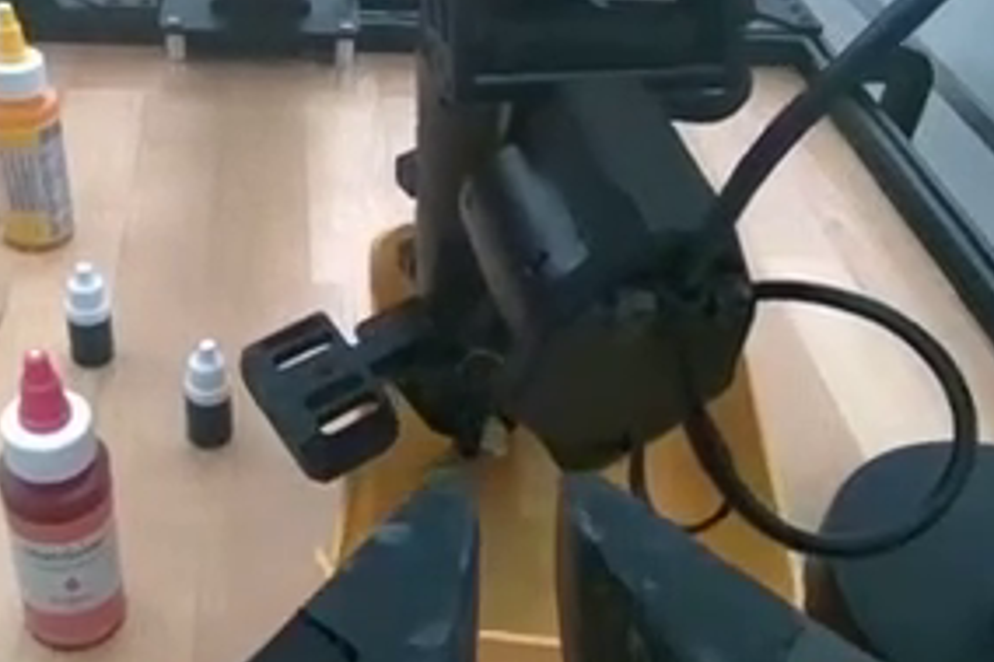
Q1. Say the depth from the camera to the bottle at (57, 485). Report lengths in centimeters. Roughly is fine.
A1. I'd say 34 cm.

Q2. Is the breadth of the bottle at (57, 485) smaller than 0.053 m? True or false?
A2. true

